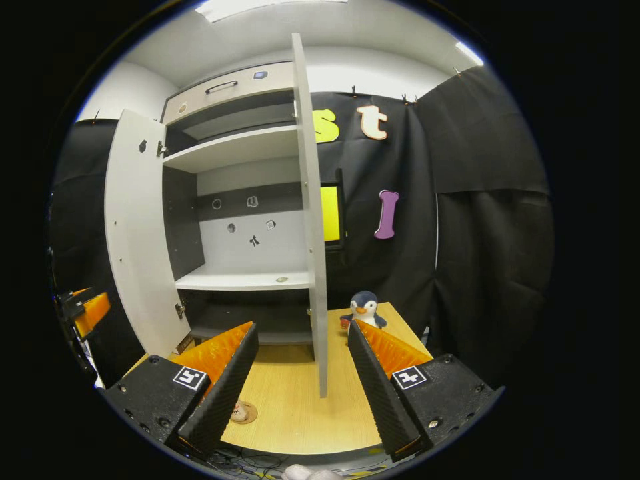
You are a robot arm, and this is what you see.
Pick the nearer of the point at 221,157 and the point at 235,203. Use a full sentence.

Weighing the point at 221,157 against the point at 235,203 for camera distance, the nearer is the point at 221,157.

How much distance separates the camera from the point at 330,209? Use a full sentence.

From the lens, the point at 330,209 is about 944 mm away.

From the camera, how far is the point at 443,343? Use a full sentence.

The point at 443,343 lies at roughly 906 mm from the camera.

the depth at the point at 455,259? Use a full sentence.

The estimated depth of the point at 455,259 from the camera is 906 mm.

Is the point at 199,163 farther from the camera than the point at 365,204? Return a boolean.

false

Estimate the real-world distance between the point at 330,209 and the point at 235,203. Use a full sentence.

distance from the point at 330,209 to the point at 235,203 is roughly 437 mm

